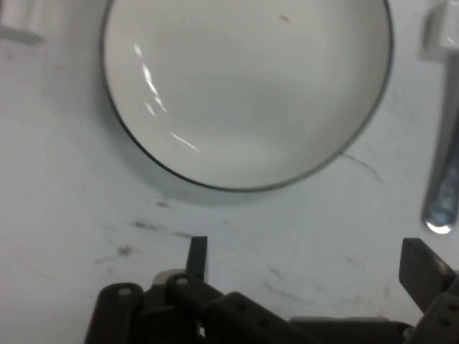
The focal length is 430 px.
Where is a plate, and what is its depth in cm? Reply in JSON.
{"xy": [244, 87], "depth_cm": 29.4}
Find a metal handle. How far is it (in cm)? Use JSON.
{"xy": [445, 179], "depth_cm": 29.1}
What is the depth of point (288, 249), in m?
0.30
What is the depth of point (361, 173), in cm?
29.6
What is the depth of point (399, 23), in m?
0.29
